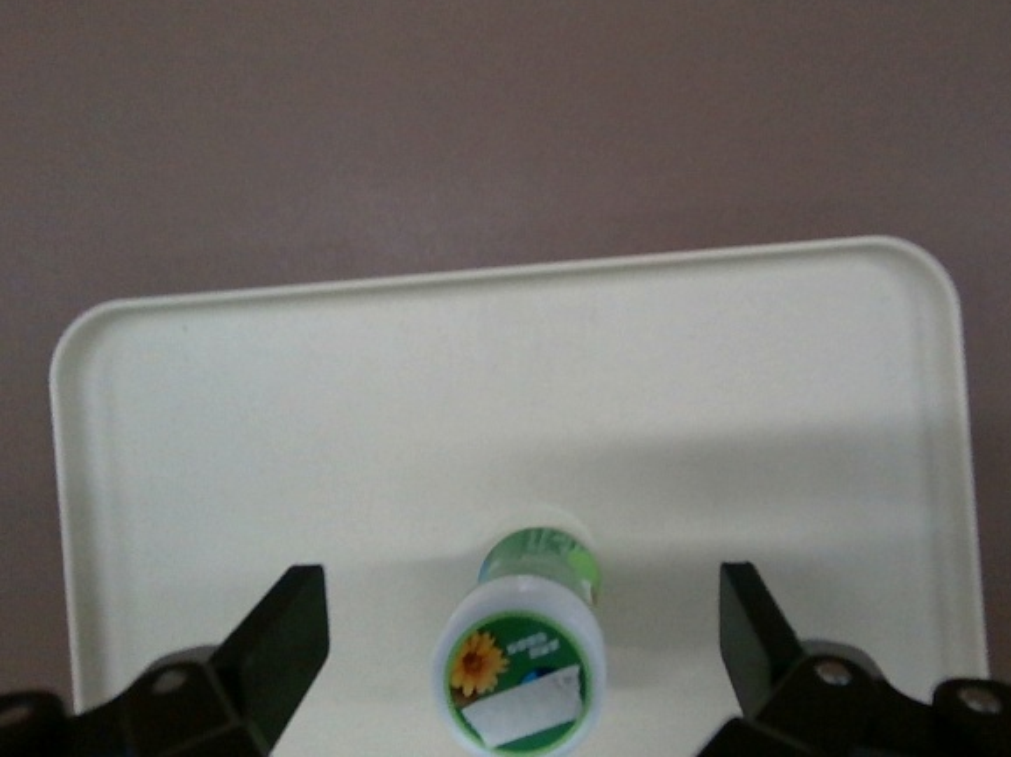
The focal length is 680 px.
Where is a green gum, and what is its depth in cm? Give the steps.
Pixel: (521, 668)
Edges: (440, 642), (603, 642)
Size in the image = 603 - 440 = 163 px
Actual size ≈ 5.1 cm
Depth = focal length · actual size / size in the image = 680 · 5.1 / 163 = 21.3 cm
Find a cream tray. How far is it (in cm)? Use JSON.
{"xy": [528, 389], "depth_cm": 29.4}
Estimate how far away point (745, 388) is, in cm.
29.0
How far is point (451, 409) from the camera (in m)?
0.296
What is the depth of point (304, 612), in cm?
12.7
